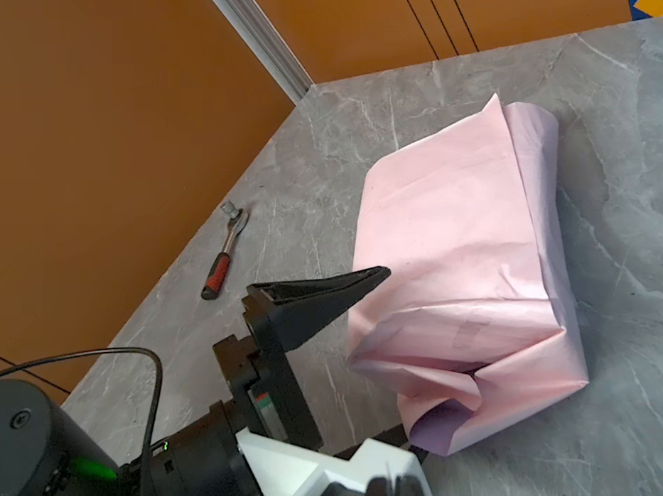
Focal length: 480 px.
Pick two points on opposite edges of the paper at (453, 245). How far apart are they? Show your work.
Real span ≈ 22.4 cm
Edges: (440, 131), (477, 441)
Apparent span = √((477 − 440)² + (441 − 131)²) = 312 px
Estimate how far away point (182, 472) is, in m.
0.221
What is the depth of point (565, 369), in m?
0.273
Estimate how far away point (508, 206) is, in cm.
31.1
